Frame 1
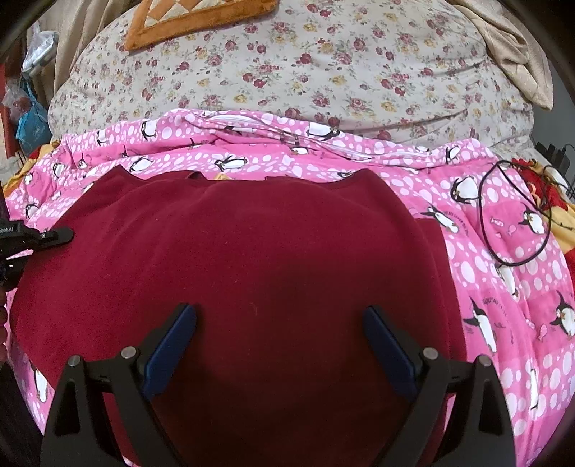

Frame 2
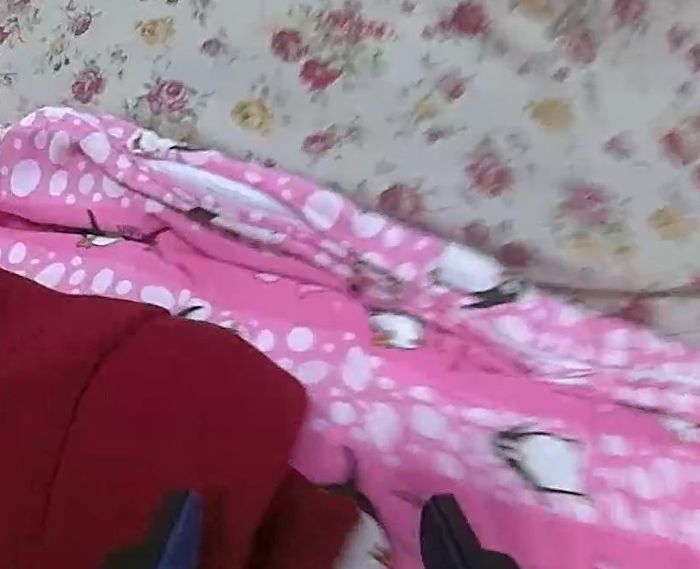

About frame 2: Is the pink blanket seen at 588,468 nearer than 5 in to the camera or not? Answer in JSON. {"value": false}
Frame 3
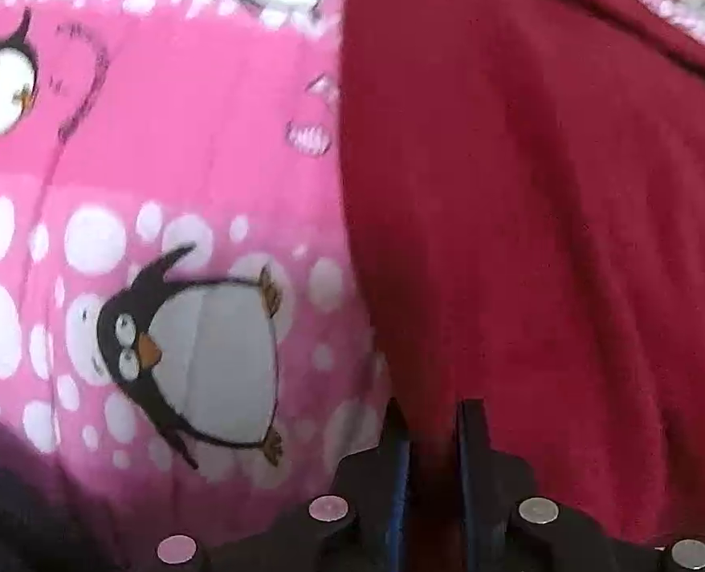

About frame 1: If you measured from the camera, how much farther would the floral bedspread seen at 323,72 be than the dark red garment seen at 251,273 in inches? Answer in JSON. {"value_in": 6.7}
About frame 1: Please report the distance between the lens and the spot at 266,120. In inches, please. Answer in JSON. {"value_in": 12.2}
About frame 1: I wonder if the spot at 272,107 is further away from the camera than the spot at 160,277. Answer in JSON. {"value": true}
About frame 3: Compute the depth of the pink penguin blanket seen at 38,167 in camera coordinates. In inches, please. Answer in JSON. {"value_in": 4.9}
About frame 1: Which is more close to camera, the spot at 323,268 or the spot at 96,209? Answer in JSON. {"value": "spot at 323,268"}
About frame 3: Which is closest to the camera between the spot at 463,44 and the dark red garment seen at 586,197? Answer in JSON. {"value": "dark red garment seen at 586,197"}
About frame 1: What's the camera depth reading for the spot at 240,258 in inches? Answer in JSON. {"value_in": 5.5}
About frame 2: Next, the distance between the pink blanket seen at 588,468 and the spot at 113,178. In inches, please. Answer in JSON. {"value_in": 12.3}
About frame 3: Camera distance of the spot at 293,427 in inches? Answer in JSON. {"value_in": 4.8}
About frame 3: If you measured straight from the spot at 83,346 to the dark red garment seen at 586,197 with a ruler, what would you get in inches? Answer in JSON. {"value_in": 6.6}
